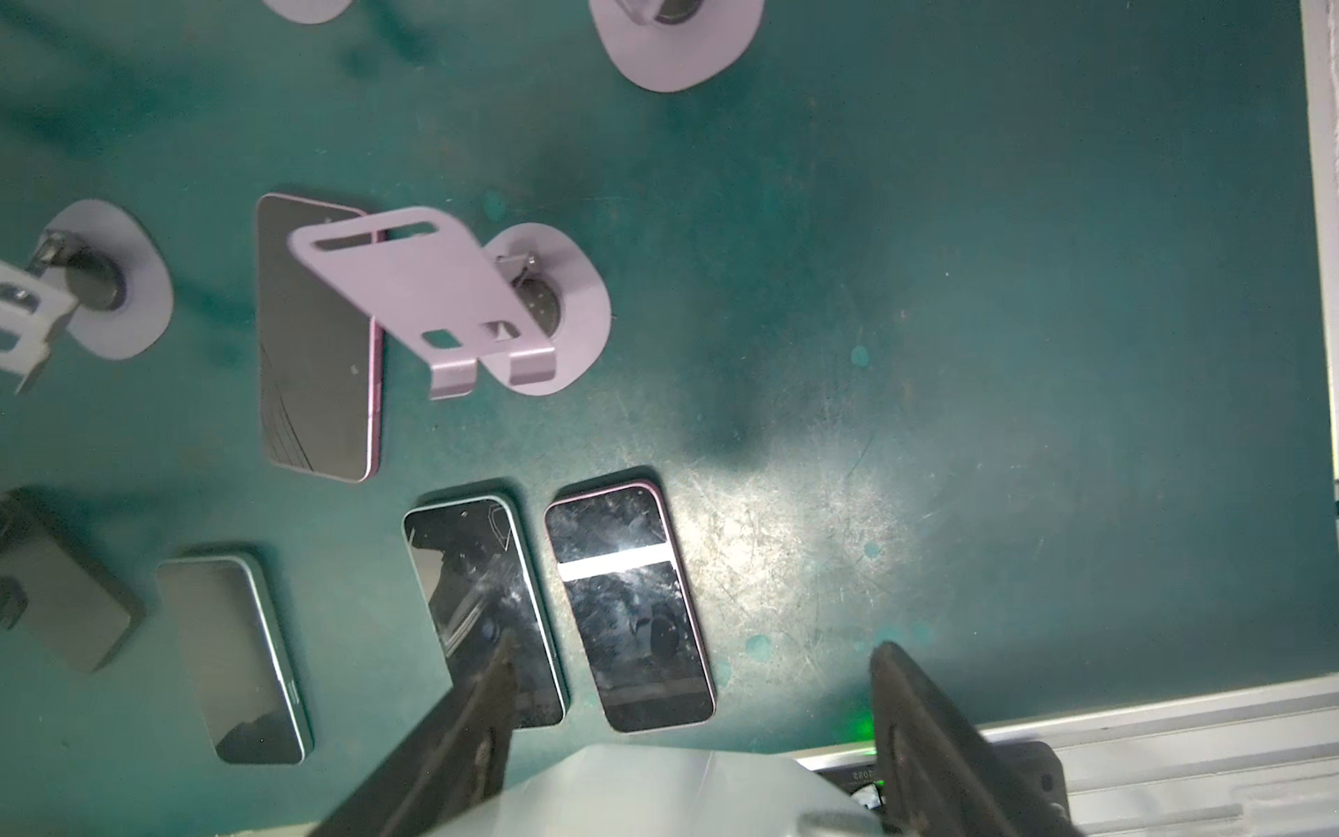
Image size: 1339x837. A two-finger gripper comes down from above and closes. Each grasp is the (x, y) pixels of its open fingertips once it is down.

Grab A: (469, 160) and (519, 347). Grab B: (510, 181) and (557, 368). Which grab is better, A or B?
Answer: A

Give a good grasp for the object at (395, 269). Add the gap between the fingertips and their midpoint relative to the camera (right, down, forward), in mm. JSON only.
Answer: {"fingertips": [[332, 303], [523, 204]], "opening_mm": 85, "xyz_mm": [-100, -51, 175]}

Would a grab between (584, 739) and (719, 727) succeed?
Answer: No

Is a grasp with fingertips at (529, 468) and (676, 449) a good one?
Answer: No

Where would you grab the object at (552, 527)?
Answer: [[549, 564], [691, 551]]

